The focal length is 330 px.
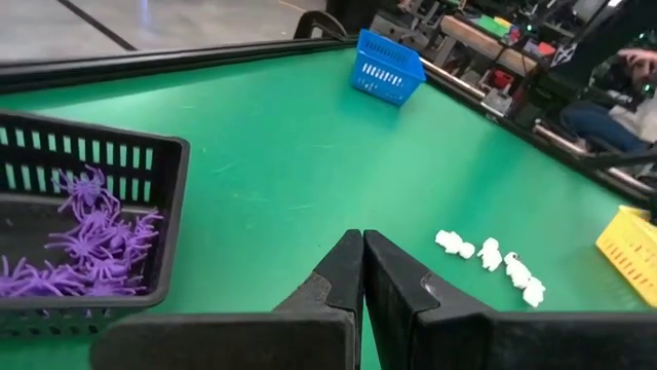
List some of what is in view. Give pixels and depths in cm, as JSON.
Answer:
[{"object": "blue bin", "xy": [388, 67], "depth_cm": 50.6}, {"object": "black bin", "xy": [76, 231], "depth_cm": 18.7}]

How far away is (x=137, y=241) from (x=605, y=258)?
50.9cm

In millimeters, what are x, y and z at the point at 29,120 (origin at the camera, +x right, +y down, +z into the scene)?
(-159, -36, 173)

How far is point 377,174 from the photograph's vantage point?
368mm

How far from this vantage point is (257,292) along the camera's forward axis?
0.209 m

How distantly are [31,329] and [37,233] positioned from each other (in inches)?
2.48

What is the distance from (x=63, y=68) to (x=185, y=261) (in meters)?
0.225

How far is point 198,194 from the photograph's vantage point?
254mm

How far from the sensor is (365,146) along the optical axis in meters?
0.406

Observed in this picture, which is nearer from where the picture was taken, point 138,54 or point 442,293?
point 442,293

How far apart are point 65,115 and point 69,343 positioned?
19.6 cm

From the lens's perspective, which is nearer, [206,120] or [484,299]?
[484,299]

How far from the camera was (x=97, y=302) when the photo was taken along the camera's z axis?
0.426 ft

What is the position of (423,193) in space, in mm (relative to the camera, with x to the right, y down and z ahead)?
(102, 5, 369)

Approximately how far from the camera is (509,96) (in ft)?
2.427

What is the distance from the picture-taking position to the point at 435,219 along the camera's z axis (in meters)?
0.341

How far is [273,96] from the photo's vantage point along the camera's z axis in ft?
1.378

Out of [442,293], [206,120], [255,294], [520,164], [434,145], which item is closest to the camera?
[442,293]
